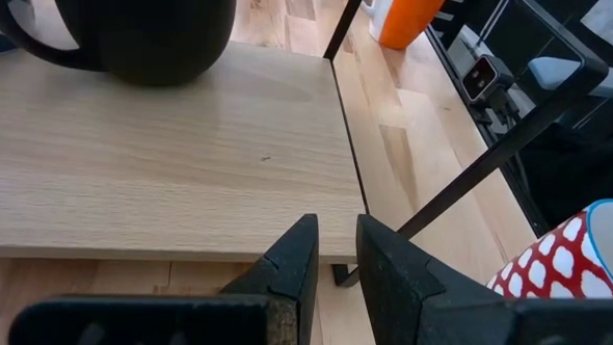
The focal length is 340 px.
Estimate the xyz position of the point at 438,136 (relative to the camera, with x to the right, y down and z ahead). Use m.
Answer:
(0.142, -0.038, 0.358)

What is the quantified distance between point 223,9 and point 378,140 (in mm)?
183

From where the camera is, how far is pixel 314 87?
280mm

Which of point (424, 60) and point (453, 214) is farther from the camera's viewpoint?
point (424, 60)

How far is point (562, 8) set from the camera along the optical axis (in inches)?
75.36

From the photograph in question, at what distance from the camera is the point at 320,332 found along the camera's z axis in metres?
0.205

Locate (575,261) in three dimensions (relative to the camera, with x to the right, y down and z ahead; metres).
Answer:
(0.132, 0.044, 0.162)

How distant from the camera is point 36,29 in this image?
0.234 meters

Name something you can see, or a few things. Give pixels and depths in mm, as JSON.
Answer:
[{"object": "red dotted mug", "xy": [568, 262], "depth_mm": 165}]

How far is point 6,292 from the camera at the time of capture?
0.581 ft

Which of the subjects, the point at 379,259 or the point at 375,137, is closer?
the point at 379,259

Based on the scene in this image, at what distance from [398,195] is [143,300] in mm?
272

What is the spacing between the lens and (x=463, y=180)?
0.139 meters

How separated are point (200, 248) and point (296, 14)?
1.243 feet

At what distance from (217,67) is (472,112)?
30.3 centimetres

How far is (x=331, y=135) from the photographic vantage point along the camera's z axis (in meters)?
0.249

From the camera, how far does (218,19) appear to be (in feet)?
0.717
